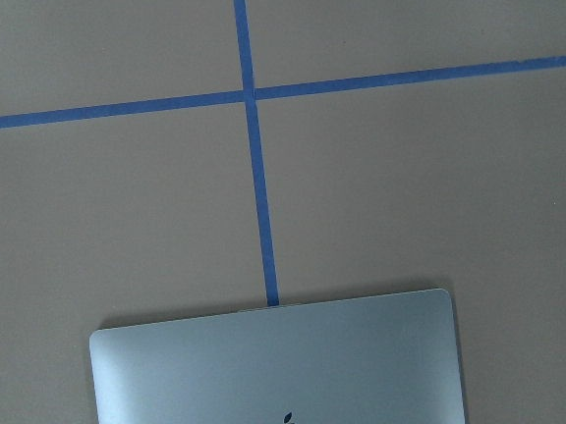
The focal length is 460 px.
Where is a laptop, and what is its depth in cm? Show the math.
Location: (374, 359)
Endpoints: (95, 395), (457, 355)
Size in the image = √((457 - 95)² + (395 - 355)²) = 364 px
Physical size ≈ 30.2 cm
Depth = focal length · physical size / size in the image = 460 · 30.2 / 364 = 38.2 cm
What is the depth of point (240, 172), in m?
0.389
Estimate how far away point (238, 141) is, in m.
0.389
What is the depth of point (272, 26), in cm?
39.0
